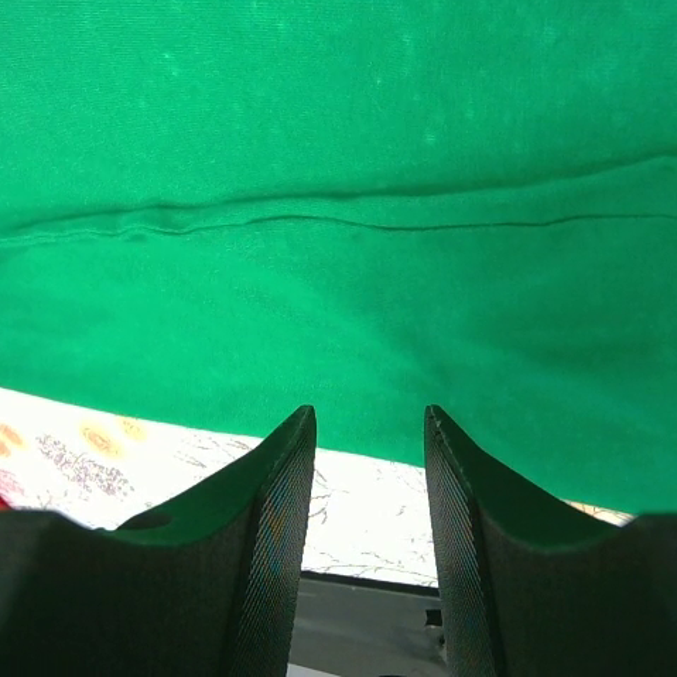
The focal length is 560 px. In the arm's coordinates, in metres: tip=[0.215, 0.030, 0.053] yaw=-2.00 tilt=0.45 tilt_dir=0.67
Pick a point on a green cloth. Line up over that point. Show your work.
Green cloth: at (534, 218)
Where the gripper would land: (422, 328)
Gap right in the image ≈ 0.028 m
Gap up in the image ≈ 0.045 m
Image right, in the arm's axes = (cos(yaw), sin(yaw)) = (cos(-2.00), sin(-2.00)) = (-0.416, -0.909)
Image up, in the arm's axes = (-sin(yaw), cos(yaw)) = (0.909, -0.416)
Move = gap right × image right + gap up × image up = 0.028 × (-0.416, -0.909) + 0.045 × (0.909, -0.416) = (0.029, -0.044) m
New position = tip + move = (0.215, 0.030) + (0.029, -0.044) = (0.244, -0.014) m
Distance to move = √(0.029² + (-0.044)²) = 0.053 m
Lined up before moving (within 0.02 m)? 0.053 ≥ 0.02, so no
